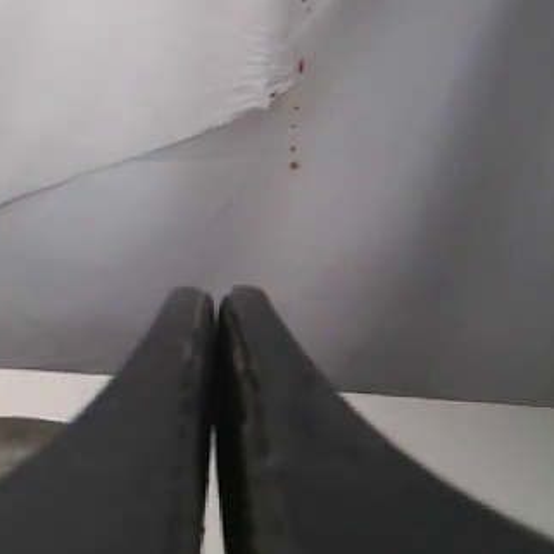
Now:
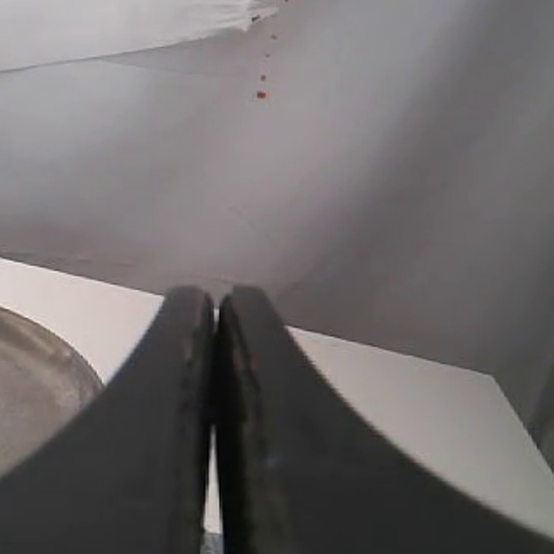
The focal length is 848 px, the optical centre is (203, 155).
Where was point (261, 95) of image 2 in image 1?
[294, 166]
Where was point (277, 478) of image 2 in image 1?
on the gripper
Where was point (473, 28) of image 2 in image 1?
[490, 63]
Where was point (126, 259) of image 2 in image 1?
hidden
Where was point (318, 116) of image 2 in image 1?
[354, 176]
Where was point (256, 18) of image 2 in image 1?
[274, 93]
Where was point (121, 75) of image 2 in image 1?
[155, 171]
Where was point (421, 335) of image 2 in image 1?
[505, 378]
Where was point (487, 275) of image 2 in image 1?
out of view
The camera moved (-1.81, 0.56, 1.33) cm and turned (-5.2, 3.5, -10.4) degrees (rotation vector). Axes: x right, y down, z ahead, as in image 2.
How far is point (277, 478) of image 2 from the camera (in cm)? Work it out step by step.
In image 1: it moves with the camera, so can't triangulate
Depth ≈ 6.9 cm
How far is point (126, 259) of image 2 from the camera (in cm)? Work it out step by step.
In image 1: hidden, so can't triangulate
Depth ≈ 101.0 cm
